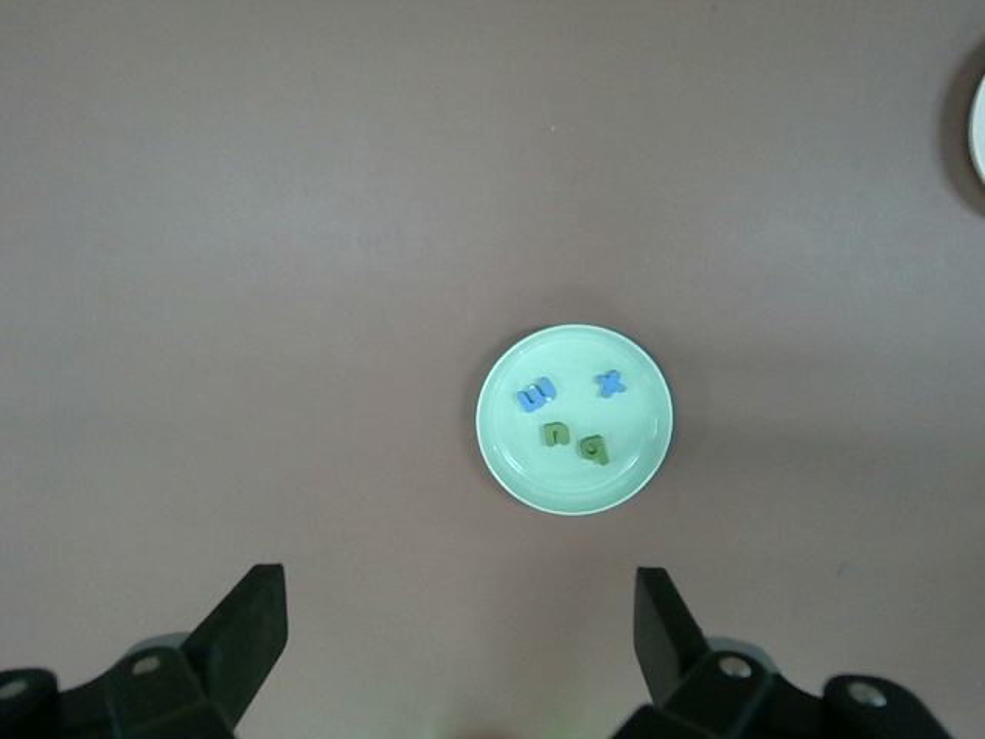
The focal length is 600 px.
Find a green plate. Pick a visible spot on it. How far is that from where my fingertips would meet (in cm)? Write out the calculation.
Where the fingertips would meet: at (460, 601), depth ≈ 16.4 cm
Green plate: at (576, 411), depth ≈ 62.9 cm
Ahead = object depth - fingertip depth = 62.9 - 16.4 = 46.5 cm
Right of the fingertips ≈ 9.3 cm
Down from the fingertips ≈ -2.5 cm
Distance = √(ahead² + right² + down²) = √(46.5² + 9.3² + (-2.5)²) = 47.5 cm
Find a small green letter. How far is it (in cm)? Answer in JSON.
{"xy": [593, 445], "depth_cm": 62.9}
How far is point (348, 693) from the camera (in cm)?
69.5
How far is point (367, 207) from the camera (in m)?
0.600
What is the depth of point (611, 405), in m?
0.627
